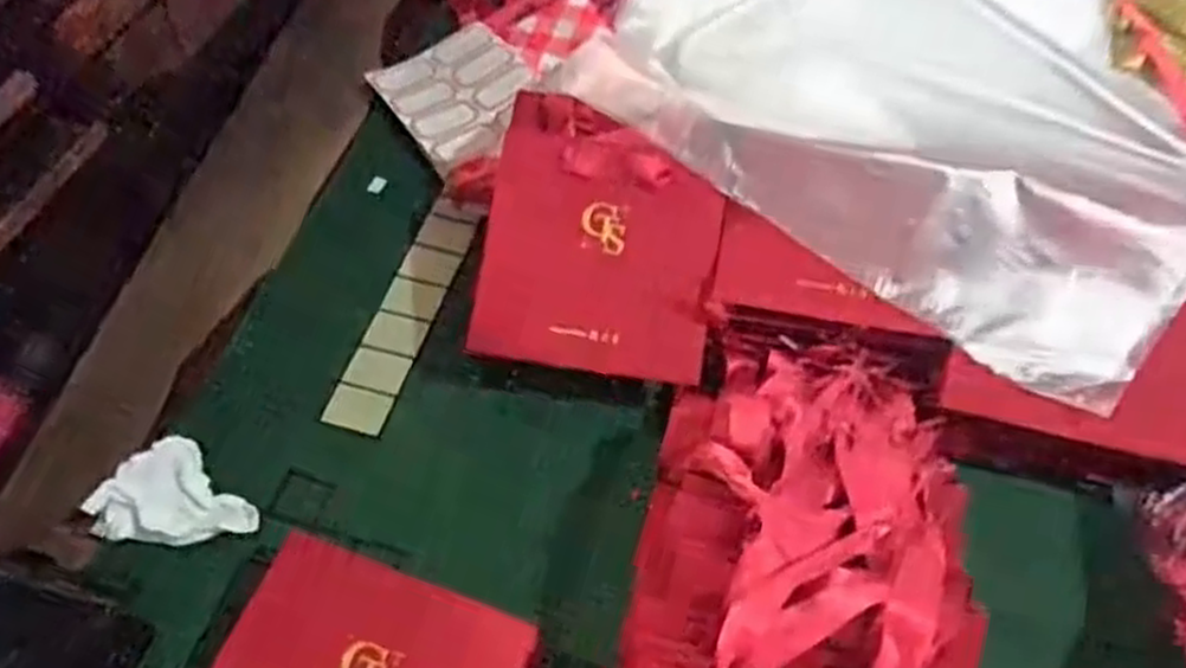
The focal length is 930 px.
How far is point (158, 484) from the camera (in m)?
0.513
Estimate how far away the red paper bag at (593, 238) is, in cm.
56.6
